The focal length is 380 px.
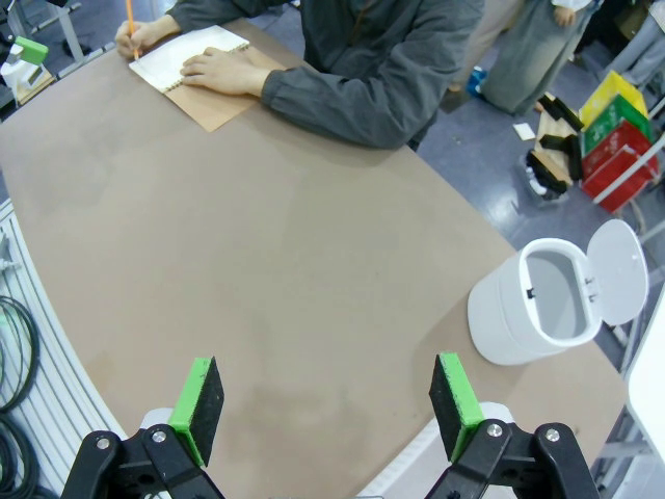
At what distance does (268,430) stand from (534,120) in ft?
7.724

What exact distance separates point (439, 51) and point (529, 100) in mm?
1791

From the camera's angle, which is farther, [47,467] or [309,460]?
[47,467]

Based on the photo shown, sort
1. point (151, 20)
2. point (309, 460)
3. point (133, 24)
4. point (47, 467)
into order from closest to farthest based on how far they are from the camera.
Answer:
point (309, 460)
point (47, 467)
point (133, 24)
point (151, 20)

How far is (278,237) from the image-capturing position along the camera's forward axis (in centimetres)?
50.9

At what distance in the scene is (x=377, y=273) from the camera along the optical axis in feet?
1.662

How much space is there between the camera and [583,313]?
40.0 centimetres

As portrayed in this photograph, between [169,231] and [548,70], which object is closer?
[169,231]

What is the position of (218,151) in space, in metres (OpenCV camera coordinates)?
(-0.176, -0.167, 0.553)

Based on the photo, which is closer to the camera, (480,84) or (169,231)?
(169,231)

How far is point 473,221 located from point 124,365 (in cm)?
54.1

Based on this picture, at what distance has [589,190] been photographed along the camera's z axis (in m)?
1.830

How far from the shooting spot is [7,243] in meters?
0.578

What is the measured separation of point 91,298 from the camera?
1.436 ft

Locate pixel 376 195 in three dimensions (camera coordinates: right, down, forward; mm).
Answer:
(66, -94, 555)

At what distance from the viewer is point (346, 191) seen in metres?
0.551

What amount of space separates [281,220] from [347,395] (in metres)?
0.249

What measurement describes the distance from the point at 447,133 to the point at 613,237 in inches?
64.98

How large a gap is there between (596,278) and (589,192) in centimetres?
193.1

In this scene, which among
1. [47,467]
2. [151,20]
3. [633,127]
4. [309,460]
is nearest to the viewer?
[309,460]

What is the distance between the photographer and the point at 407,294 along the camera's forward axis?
50.0cm

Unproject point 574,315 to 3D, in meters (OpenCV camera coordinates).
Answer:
(0.321, 0.075, 0.426)

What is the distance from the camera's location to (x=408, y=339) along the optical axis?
1.563ft
